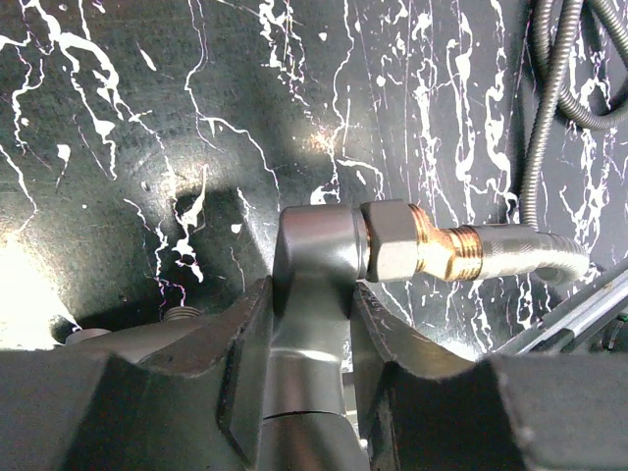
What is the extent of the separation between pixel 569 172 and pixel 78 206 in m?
0.415

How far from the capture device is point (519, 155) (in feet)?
1.090

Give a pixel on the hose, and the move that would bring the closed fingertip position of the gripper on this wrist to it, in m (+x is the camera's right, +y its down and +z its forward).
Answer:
[535,253], offset (0.088, -0.014, 0.000)

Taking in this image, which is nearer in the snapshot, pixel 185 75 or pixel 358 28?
pixel 185 75

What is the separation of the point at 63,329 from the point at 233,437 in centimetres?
15.1

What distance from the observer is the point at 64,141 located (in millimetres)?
174

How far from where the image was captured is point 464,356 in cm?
33.6

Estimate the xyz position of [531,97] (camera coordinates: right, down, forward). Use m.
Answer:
(0.188, -0.123, 0.329)

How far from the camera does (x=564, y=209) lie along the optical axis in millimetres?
380

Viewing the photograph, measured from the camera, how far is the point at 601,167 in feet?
1.318

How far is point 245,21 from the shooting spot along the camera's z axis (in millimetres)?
205

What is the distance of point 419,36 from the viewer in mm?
262

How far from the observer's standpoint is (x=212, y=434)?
63 millimetres

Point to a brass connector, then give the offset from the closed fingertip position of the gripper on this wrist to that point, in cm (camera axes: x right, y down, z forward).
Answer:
[446,250], offset (4.8, -1.5, -1.6)

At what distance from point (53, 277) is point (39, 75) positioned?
0.091 m

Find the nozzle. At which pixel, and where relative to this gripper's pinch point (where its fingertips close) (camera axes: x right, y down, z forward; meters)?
[314,245], offset (0.002, -0.017, -0.027)

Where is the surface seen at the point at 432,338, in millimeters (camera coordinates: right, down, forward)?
(96, 81, 313)

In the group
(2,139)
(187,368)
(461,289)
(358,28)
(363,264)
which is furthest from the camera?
(461,289)

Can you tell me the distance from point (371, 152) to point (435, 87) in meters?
0.073

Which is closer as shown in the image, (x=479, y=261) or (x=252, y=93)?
(x=479, y=261)
